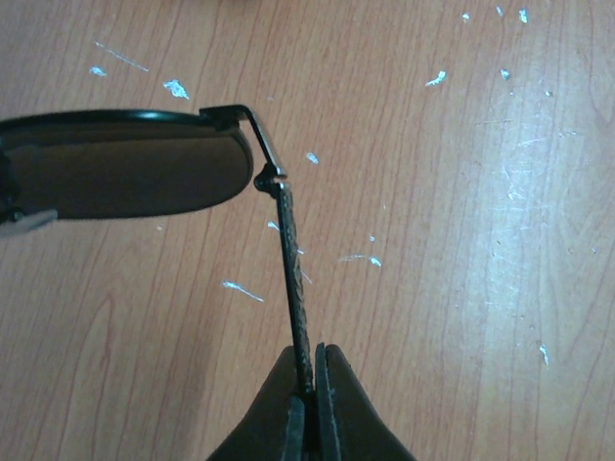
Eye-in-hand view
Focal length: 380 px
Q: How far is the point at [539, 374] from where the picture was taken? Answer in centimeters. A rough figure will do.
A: About 16 centimeters.
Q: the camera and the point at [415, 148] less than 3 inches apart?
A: no
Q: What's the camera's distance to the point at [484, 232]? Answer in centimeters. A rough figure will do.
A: I'd say 17 centimeters.
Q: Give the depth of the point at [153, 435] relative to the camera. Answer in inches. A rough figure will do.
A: I'd estimate 6 inches.
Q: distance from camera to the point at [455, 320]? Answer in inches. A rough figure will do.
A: About 7 inches.
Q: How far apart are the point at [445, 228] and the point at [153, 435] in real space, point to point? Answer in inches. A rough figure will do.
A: About 6 inches.
